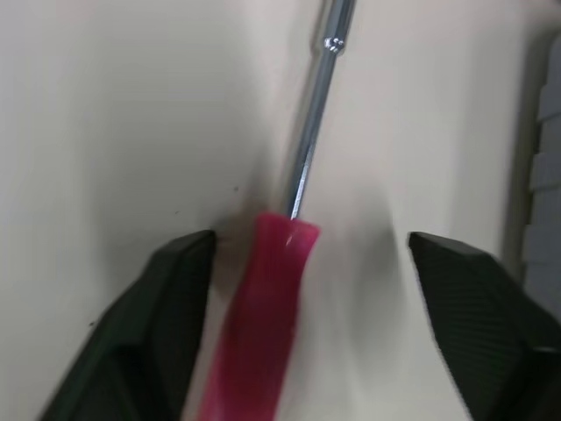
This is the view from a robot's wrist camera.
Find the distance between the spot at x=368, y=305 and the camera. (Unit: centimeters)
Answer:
approximately 11 centimeters
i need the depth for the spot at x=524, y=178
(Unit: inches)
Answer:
approximately 5 inches
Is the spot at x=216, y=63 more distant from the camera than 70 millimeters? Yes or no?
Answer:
yes
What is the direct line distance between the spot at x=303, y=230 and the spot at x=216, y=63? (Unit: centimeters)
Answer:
approximately 5 centimeters
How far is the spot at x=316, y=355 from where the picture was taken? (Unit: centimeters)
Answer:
approximately 10 centimeters
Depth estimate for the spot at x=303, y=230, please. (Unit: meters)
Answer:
approximately 0.09 meters
